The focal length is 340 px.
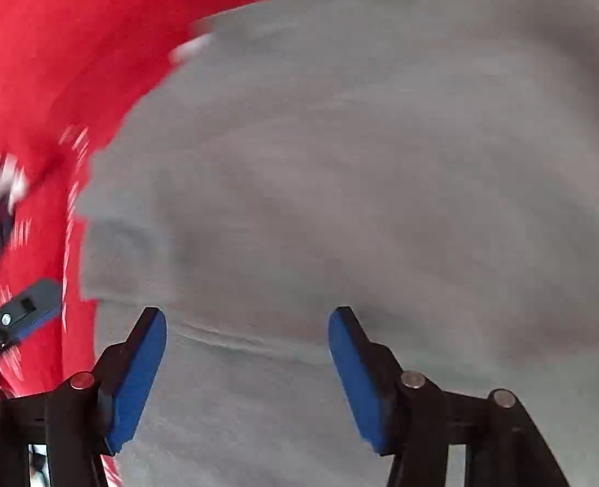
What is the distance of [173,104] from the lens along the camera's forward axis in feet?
0.81

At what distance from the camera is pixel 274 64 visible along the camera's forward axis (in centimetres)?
20.8

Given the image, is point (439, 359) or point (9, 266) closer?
point (439, 359)

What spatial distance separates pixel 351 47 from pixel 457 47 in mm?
67

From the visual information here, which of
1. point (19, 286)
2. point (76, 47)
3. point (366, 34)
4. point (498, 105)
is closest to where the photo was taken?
point (498, 105)

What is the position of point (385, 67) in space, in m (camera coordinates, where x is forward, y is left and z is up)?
(0.172, -0.053, 0.099)

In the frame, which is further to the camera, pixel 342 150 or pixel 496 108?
pixel 342 150

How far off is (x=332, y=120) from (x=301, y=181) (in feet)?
0.13

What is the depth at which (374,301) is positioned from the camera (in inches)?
6.39

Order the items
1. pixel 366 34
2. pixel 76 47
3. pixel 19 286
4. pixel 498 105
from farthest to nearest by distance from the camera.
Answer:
1. pixel 19 286
2. pixel 76 47
3. pixel 366 34
4. pixel 498 105

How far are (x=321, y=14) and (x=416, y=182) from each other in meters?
0.14

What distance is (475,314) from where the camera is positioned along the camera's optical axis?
138mm

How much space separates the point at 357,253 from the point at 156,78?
25.8cm

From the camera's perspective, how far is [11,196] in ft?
1.67

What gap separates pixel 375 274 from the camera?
16.4 cm

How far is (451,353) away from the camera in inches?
5.57

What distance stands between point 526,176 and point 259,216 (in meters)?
0.15

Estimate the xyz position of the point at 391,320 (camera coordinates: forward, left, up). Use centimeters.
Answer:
(15.7, -4.5, -3.7)

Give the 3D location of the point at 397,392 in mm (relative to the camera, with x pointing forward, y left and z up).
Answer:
(81, -27, -39)

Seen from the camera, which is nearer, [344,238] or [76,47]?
[344,238]

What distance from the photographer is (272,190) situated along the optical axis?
0.639 ft

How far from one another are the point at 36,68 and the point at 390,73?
0.35 m

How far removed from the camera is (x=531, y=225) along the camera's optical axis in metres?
0.13
